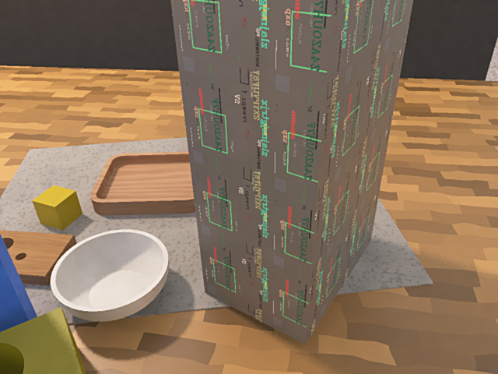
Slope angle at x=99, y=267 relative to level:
36 deg
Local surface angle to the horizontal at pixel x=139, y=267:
31 deg
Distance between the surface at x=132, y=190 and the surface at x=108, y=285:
14.0 cm
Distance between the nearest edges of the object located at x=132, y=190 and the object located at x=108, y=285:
6.3 cm
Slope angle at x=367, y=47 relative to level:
90 deg
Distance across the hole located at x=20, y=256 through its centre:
1.0 cm
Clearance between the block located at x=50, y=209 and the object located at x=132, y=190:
1.2 cm
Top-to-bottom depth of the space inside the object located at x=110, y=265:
2.8 cm
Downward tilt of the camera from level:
34 deg
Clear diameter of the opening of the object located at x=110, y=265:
8.5 cm
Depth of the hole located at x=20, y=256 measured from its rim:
0.5 cm
